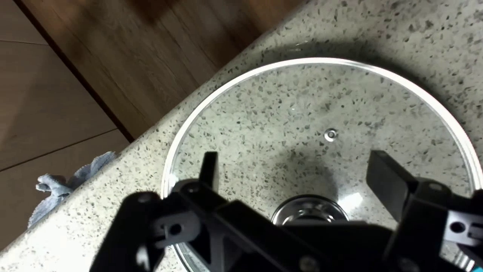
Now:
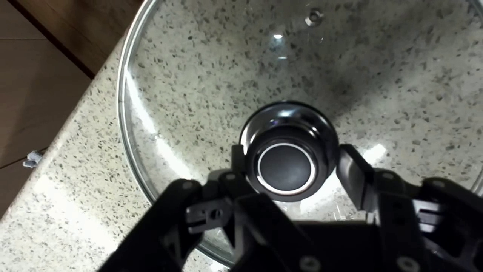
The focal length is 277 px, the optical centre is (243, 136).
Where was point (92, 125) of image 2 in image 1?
[133, 175]
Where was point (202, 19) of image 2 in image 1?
[251, 110]
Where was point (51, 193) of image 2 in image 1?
[76, 227]
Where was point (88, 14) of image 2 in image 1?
[95, 27]
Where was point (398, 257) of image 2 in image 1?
on the gripper
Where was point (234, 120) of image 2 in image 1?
[263, 191]
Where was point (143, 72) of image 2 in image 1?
[192, 141]
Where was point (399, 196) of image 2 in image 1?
on the gripper
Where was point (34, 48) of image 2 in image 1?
[35, 53]
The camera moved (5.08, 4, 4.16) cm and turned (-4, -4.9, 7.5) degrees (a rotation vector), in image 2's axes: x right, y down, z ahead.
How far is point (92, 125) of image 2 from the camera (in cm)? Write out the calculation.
Same point in image 1: (133, 175)
Lens distortion: small
With the camera's turn undone = (133, 175) rotated by (4, 4.9, -7.5) degrees = (165, 167)
Parallax in x = 165 - 92 = 73 px
Pixels from centre = 165 - 243 = -78 px
Depth = (focal length * move right - pixels from centre * move ahead) / parallax = (277 * 5.08 - (-78) * 4.16) / 73 = (1407.16 - (-324.48)) / 73 = 1731.64 / 73 = 23.7 cm
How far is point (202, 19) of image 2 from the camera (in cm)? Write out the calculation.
Same point in image 1: (251, 110)
Lens distortion: small
With the camera's turn undone = (251, 110) rotated by (4, 4.9, -7.5) degrees = (270, 88)
Parallax in y = 88 - 19 = 69 px
Pixels from centre = 88 - 136 = -48 px
Depth = (focal length * move down - pixels from centre * move ahead) / parallax = (277 * 4 - (-48) * 4.16) / 69 = (1108 - (-199.68)) / 69 = 1307.68 / 69 = 19.0 cm
